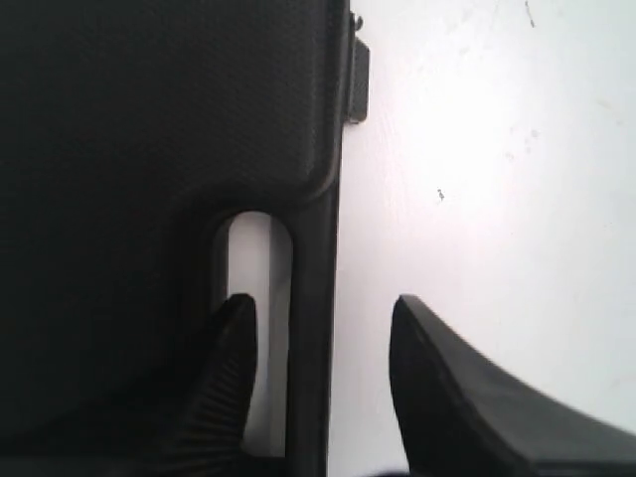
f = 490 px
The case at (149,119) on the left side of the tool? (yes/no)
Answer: Yes
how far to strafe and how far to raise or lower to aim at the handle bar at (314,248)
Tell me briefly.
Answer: 0.2 cm left and 1.2 cm up.
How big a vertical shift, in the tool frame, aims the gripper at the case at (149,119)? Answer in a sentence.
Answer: Go 5.2 cm up.
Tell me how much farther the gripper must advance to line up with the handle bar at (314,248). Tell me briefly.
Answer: 3.8 cm forward.
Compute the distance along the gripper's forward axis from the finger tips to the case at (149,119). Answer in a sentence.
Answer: It's 3.3 cm.
